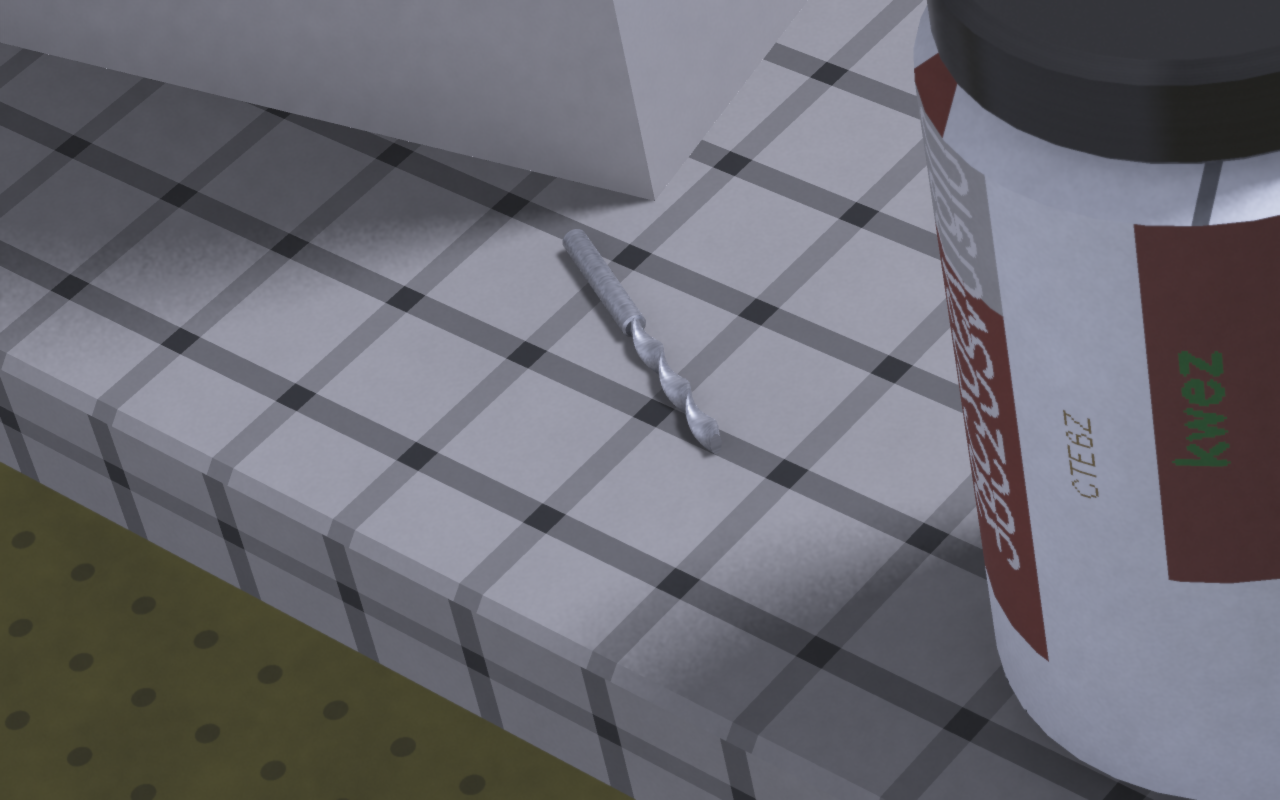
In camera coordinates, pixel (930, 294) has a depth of 23.2in.
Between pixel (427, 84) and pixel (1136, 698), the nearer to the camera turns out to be pixel (1136, 698).
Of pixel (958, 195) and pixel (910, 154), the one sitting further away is pixel (910, 154).
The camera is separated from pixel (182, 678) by 71.7in.
